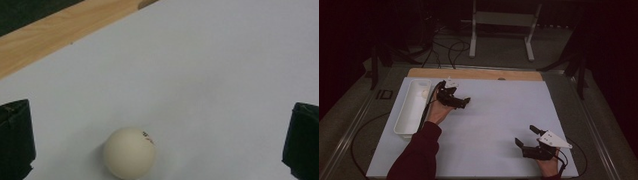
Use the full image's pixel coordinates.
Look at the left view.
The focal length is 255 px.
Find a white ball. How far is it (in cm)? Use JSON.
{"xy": [129, 153], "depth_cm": 17.9}
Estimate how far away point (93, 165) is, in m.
0.210
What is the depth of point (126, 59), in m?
0.287
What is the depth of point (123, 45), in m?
0.300
